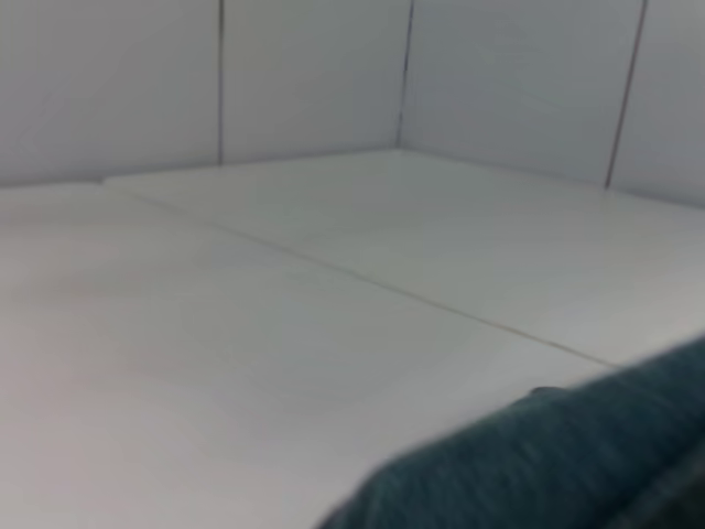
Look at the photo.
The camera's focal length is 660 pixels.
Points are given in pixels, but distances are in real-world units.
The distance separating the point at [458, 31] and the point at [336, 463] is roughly 91.7 cm.
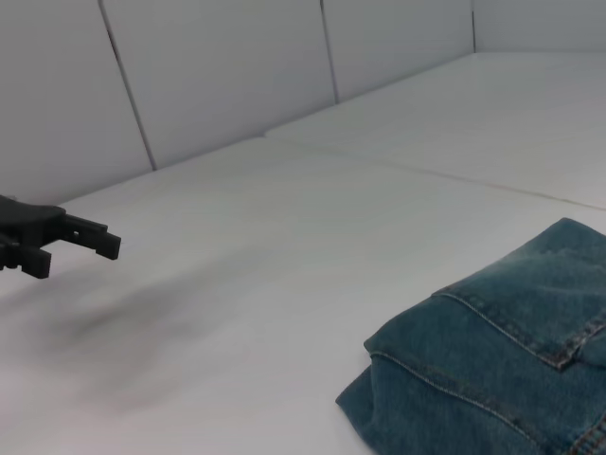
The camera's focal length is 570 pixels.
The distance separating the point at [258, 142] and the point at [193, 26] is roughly 20.7 cm.
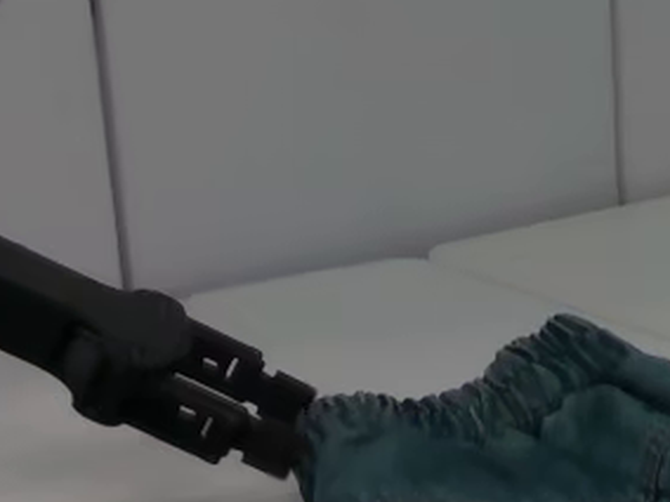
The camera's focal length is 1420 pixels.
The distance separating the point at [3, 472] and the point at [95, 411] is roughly 13.3 cm.
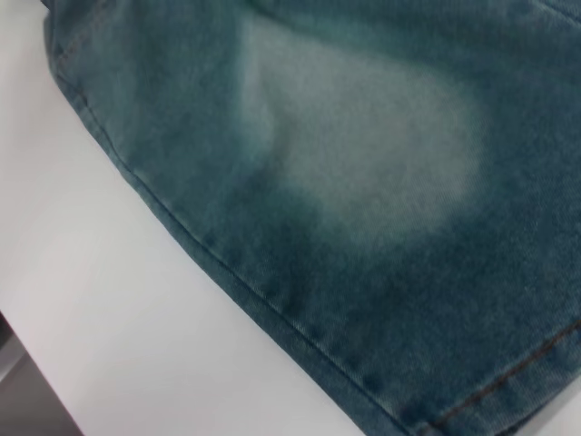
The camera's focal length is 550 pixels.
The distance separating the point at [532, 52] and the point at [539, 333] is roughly 13.0 cm.
